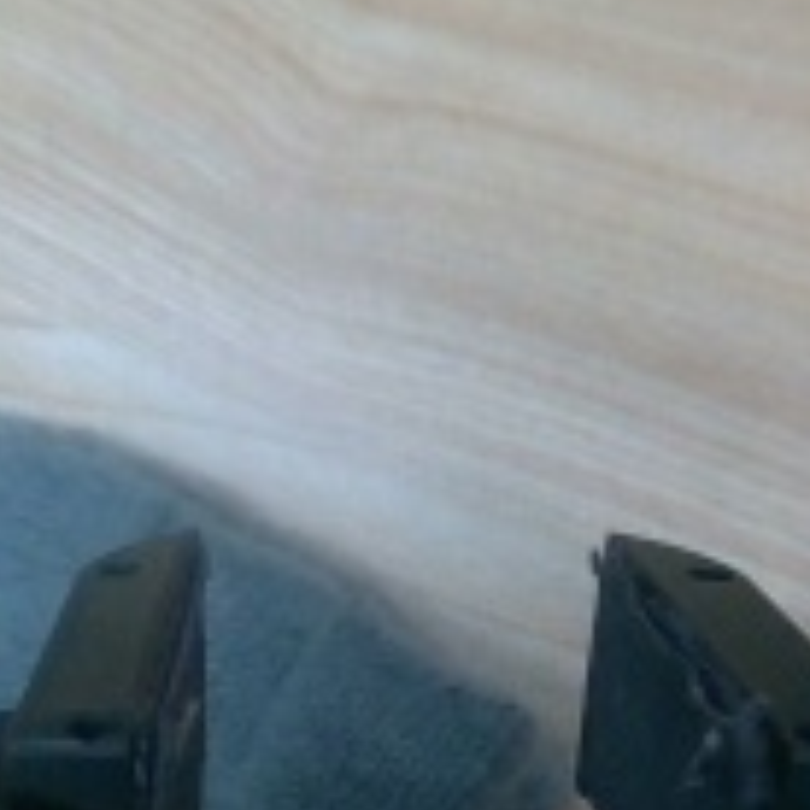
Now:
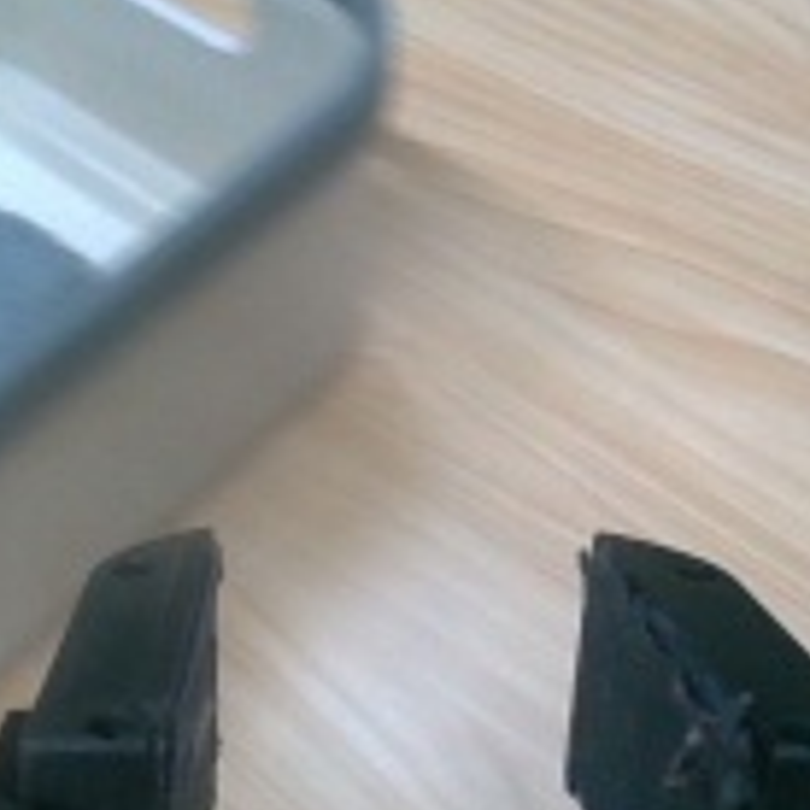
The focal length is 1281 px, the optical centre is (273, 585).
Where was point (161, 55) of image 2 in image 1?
out of view
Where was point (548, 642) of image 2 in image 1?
out of view
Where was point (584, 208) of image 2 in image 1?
out of view
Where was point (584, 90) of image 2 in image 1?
out of view
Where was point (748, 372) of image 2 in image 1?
out of view
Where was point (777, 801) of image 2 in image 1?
on the gripper
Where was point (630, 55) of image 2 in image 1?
out of view
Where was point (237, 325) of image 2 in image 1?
out of view
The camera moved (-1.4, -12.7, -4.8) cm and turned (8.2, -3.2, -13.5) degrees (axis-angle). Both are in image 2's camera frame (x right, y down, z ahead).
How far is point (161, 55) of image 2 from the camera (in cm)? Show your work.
In image 1: out of view, so can't triangulate
Estimated depth ~ 31.5 cm
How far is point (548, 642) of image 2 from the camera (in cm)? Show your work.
In image 1: out of view, so can't triangulate
Estimated depth ~ 27.2 cm
